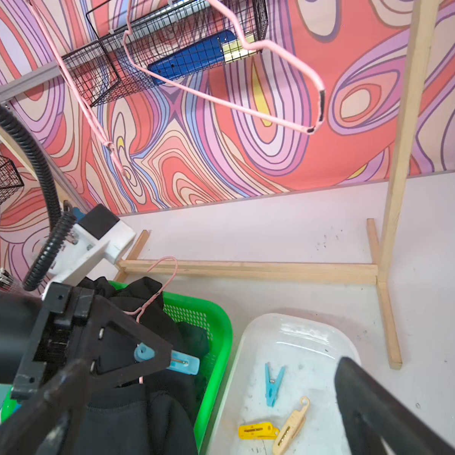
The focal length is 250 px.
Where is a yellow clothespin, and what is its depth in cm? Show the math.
Position in the image: (264, 430)
Endpoints: (238, 430), (278, 430)
Size in pixels = 278 - 238 = 40 px
Actual size ≈ 5.8 cm
Distance = focal length · actual size / size in pixels = 250 · 5.8 / 40 = 36.2 cm
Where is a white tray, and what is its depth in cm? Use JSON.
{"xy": [305, 345], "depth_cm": 42.2}
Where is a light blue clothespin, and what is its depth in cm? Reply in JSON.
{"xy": [184, 364], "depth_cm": 23.3}
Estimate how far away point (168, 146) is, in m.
0.752
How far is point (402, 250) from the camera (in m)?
0.490
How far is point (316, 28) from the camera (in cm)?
50.0
